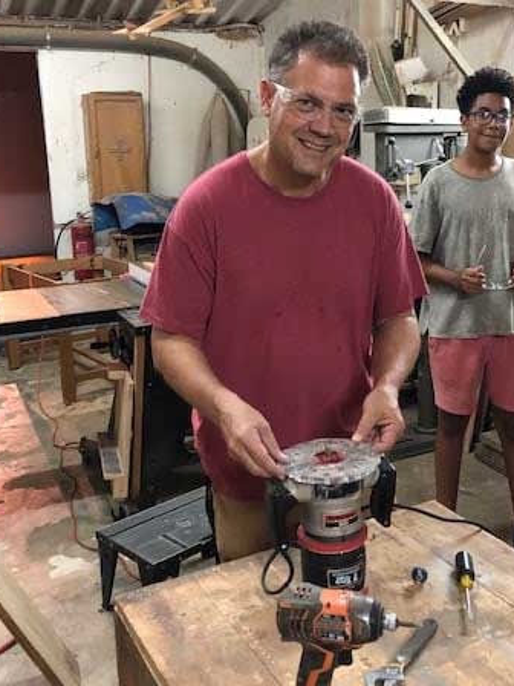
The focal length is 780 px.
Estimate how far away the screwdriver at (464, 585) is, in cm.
124.3
